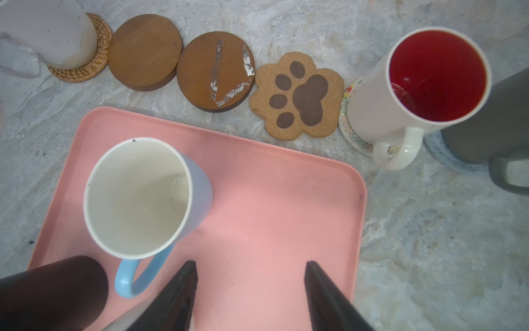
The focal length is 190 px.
Operator: After turning this image 90 degrees to the left, is the light-blue woven coaster near [441, 155] in the bottom or top half?
[1] top [2] bottom
Robot: [1] top
Operator: Which direction, right or left, would you tug the cream woven coaster near [346, 123] to get it nearer the middle of the image?
[1] left [2] right
Robot: [1] left
Operator: If this photo were mirrored left to right, would the part of the light-blue woven coaster near [441, 155] end up on the right half?
[1] no [2] yes
Robot: [1] no
